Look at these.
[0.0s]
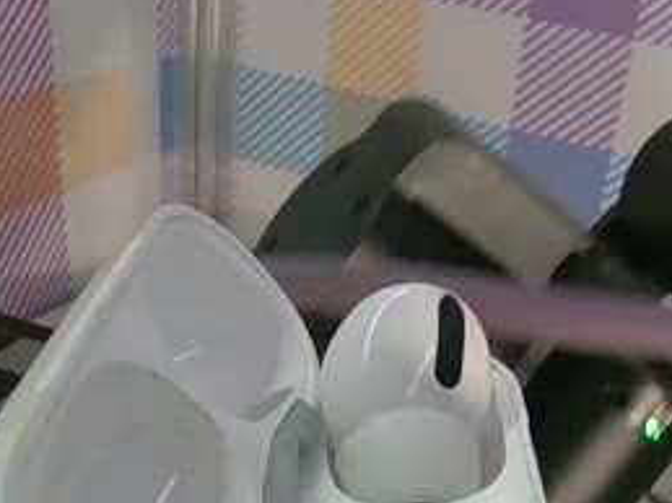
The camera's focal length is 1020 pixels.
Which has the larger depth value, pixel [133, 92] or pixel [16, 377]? pixel [133, 92]
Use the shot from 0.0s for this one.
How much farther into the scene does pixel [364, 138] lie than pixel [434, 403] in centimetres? 17.3
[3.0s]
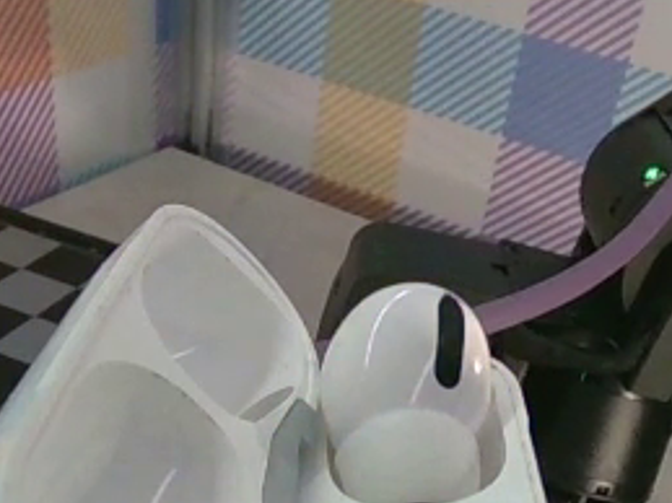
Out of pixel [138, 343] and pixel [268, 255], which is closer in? pixel [138, 343]
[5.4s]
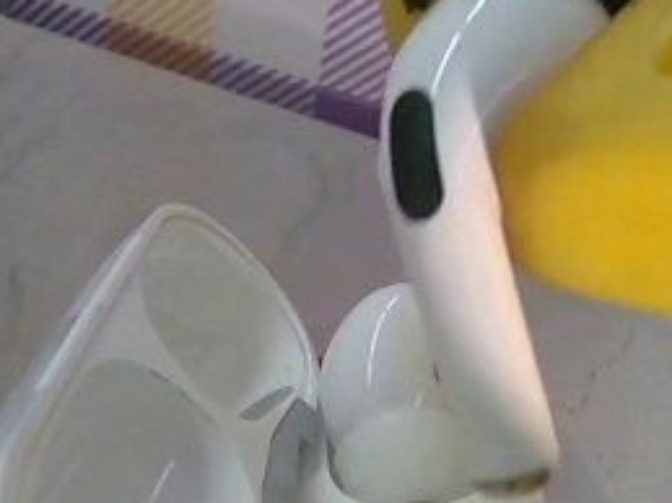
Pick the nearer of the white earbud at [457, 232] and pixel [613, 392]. white earbud at [457, 232]
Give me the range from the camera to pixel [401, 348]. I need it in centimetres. 8.3
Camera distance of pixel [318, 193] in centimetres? 62.4
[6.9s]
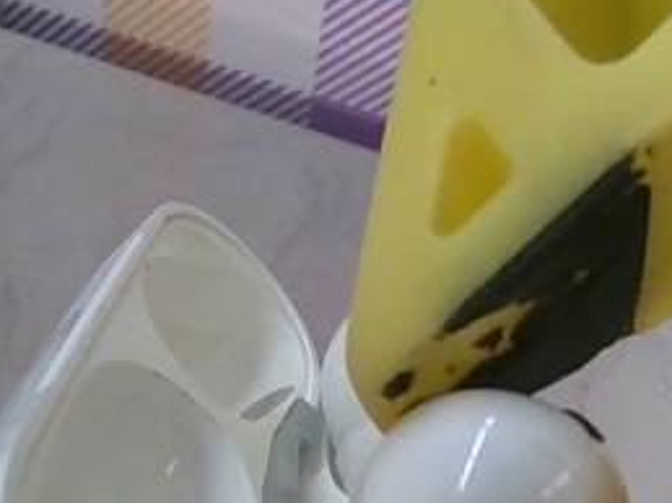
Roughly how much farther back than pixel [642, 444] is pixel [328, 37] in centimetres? 26.8
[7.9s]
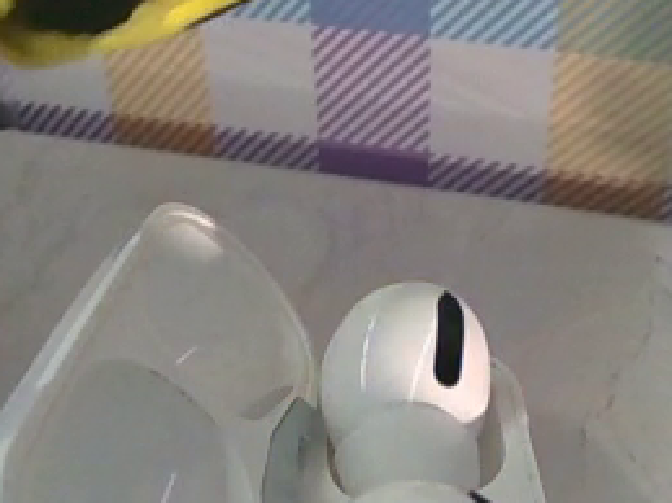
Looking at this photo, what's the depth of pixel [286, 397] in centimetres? 8.7
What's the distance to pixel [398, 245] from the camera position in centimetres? 64.1
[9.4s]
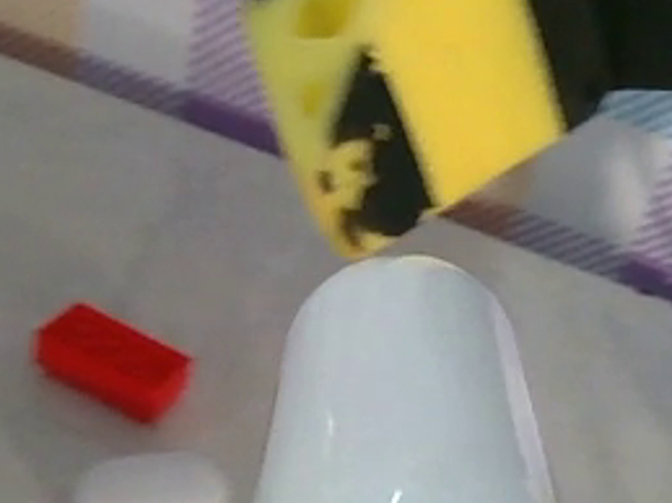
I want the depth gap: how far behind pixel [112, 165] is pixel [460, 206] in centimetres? 11.7
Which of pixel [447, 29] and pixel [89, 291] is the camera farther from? pixel [89, 291]
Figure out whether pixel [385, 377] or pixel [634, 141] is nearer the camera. pixel [385, 377]
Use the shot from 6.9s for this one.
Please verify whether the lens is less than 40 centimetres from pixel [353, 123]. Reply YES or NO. NO
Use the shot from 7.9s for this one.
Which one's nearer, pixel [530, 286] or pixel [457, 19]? pixel [530, 286]
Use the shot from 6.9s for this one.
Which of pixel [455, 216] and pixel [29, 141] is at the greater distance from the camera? pixel [29, 141]
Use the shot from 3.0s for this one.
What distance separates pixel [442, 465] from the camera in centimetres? 7.8
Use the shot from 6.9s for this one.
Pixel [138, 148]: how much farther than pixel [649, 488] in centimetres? 19.0
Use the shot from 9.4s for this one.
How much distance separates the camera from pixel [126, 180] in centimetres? 63.6
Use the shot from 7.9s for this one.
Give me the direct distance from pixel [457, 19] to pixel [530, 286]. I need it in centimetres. 21.5
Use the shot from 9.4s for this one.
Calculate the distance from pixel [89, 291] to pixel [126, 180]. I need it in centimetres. 11.7
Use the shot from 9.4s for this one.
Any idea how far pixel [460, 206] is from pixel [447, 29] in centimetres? 62.9
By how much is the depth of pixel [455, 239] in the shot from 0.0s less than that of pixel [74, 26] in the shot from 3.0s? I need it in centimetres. 60.8
